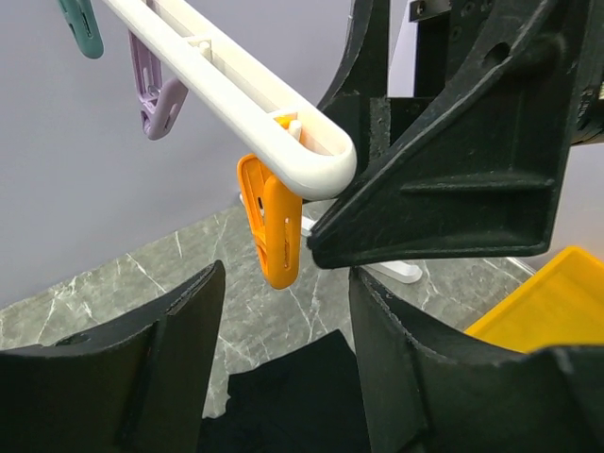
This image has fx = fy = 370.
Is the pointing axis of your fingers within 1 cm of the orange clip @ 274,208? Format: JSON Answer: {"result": false}
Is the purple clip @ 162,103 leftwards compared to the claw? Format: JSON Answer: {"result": true}
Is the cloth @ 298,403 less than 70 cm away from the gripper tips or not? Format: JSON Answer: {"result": true}
